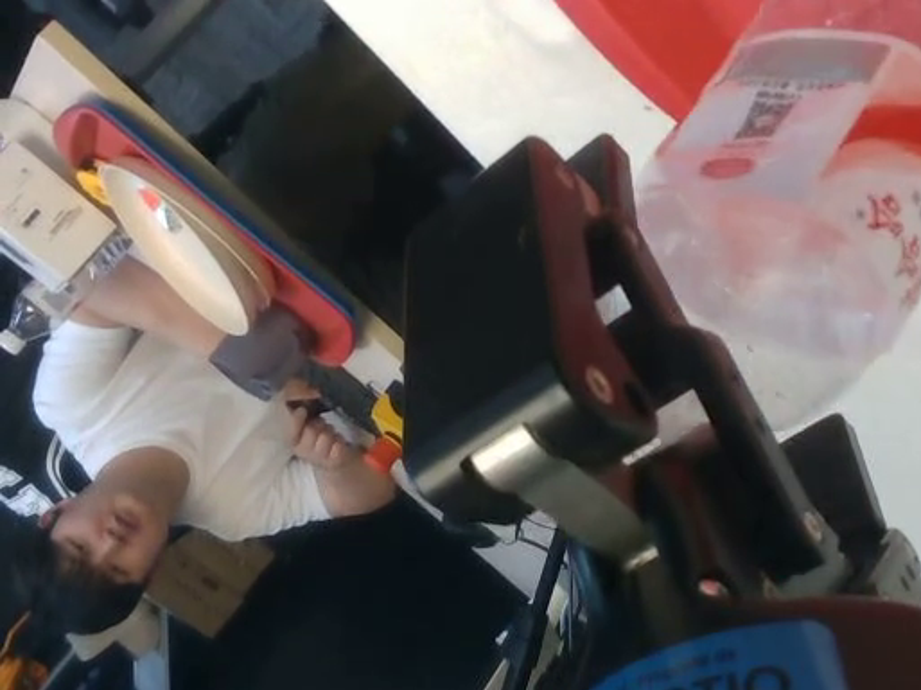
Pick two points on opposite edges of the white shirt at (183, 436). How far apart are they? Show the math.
Actual size ≈ 53.0 cm
Opposite edges: (41, 361), (330, 514)
Size in the image = √((330 - 41)² + (514 - 361)²) = 327 px
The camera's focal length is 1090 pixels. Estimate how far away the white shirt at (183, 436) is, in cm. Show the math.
Distance = focal length × actual size / size in the image = 1090 × 53.0 / 327 = 176.7 cm
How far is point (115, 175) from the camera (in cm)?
119.5
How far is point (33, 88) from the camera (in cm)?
121.4
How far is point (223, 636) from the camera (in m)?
3.375
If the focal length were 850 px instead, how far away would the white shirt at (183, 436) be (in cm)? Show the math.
Distance = focal length × actual size / size in the image = 850 × 53.0 / 327 = 137.8 cm
